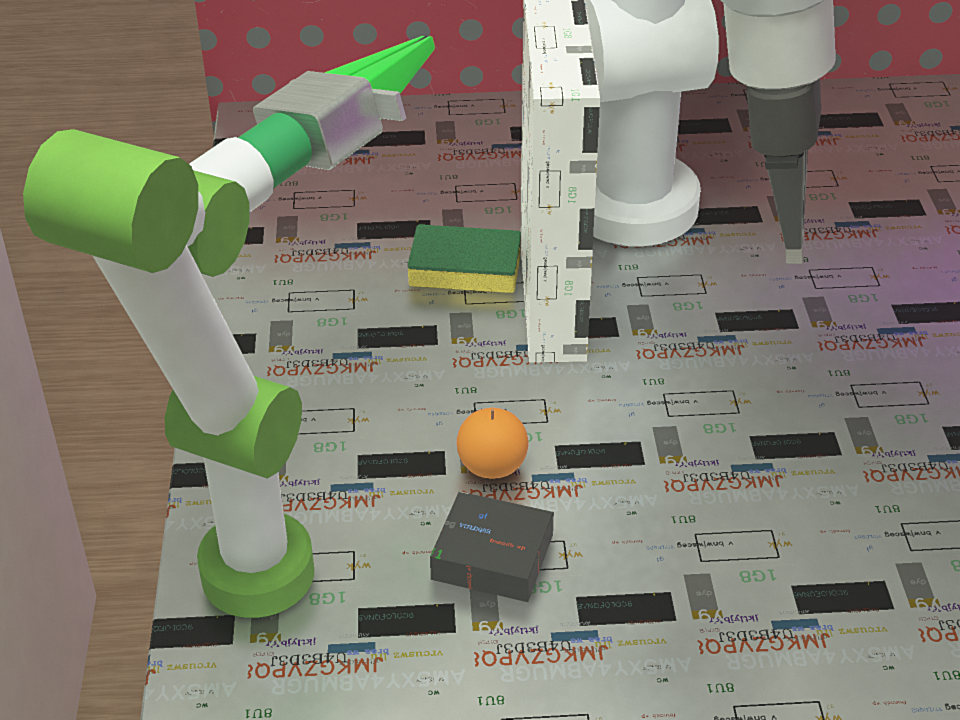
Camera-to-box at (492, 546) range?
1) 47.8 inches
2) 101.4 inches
1

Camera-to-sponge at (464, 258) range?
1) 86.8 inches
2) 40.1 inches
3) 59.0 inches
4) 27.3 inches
3

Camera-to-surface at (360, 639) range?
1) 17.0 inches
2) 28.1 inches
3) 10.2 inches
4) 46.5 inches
4

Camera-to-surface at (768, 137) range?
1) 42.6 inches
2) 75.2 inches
1

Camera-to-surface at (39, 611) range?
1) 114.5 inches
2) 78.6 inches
2

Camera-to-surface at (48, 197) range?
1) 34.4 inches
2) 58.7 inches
1

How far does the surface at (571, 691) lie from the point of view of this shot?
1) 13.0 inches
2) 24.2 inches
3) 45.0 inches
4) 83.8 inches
3

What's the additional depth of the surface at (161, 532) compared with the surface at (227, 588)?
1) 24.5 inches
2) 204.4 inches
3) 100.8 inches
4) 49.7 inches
4

